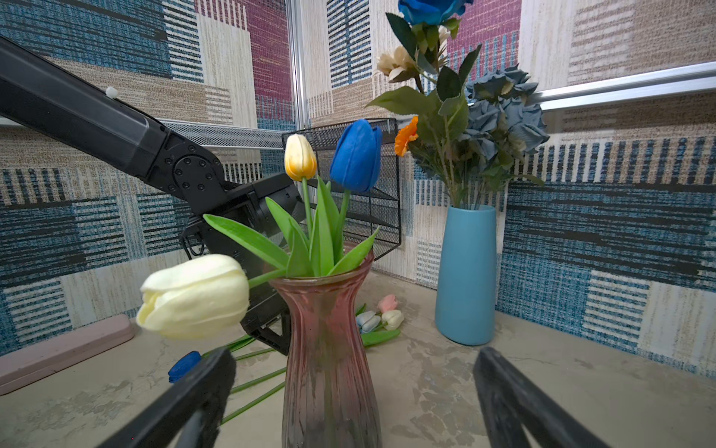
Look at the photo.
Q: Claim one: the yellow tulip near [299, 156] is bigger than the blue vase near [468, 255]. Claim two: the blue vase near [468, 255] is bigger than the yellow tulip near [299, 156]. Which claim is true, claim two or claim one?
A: Claim two.
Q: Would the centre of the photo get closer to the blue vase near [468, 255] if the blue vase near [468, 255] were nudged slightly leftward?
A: Yes.
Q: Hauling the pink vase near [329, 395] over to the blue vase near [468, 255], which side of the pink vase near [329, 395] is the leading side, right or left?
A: Right.
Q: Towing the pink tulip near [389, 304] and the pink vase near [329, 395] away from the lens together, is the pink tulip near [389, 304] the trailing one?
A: No.
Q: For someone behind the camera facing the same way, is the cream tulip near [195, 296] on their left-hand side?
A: Yes.
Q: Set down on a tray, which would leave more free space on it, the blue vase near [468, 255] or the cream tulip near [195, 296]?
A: The cream tulip.
